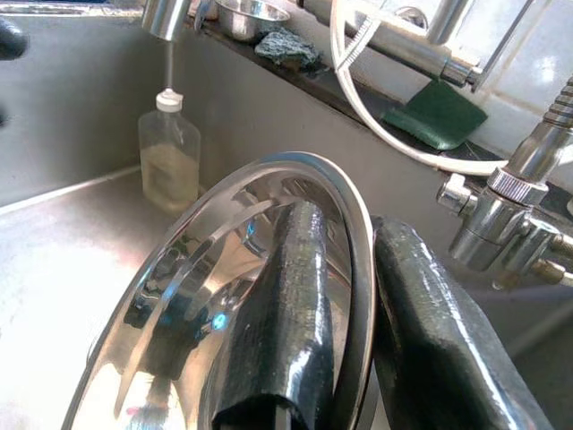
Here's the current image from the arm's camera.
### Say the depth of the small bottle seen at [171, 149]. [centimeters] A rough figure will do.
around 45 cm

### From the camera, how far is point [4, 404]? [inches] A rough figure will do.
around 12 in

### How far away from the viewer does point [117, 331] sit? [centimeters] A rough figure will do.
around 17 cm

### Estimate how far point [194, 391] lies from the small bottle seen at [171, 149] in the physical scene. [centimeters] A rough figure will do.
around 34 cm

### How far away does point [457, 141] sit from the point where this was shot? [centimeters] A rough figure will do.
around 32 cm

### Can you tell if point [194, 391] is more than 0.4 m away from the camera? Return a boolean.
false

